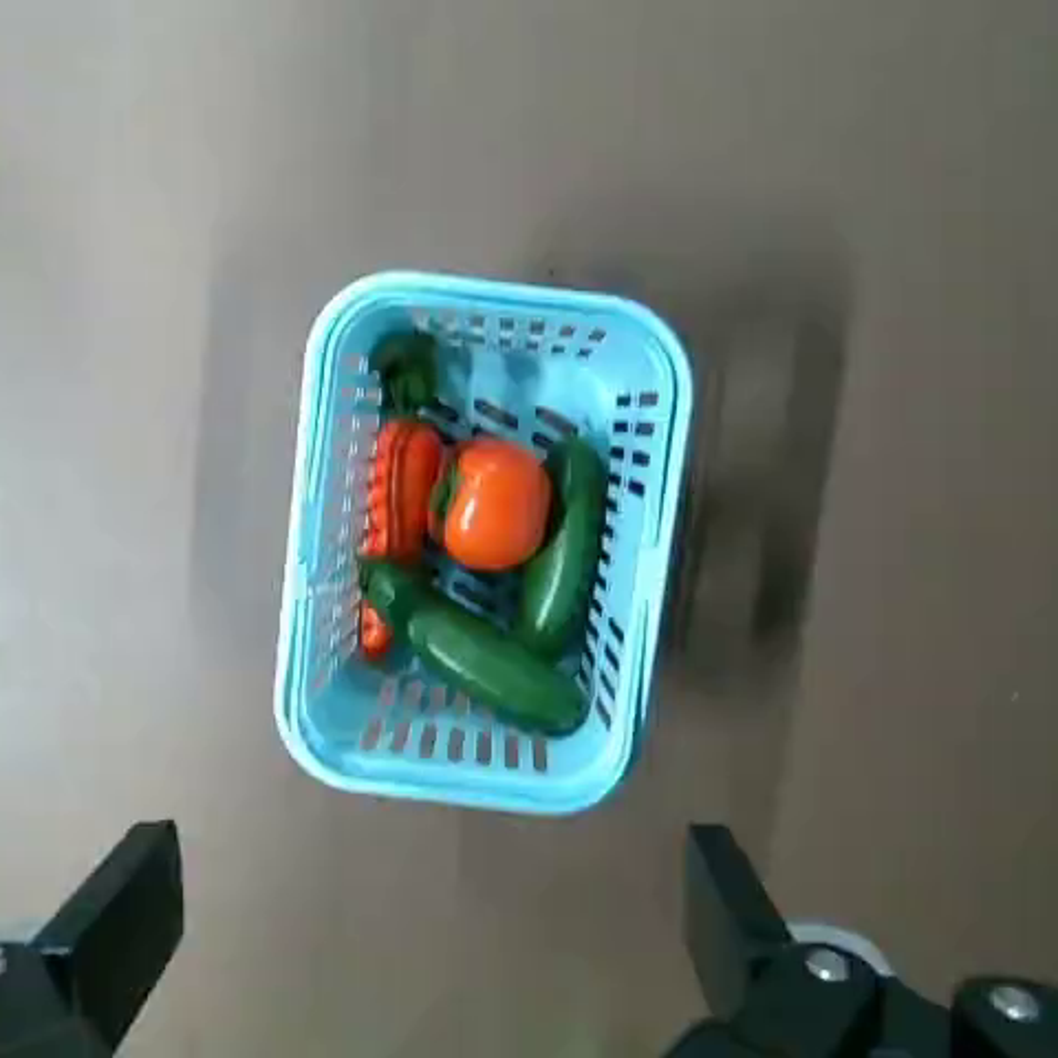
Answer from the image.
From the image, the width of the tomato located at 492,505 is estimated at 7.1cm.
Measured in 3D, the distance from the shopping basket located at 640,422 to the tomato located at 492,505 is 10.0cm.
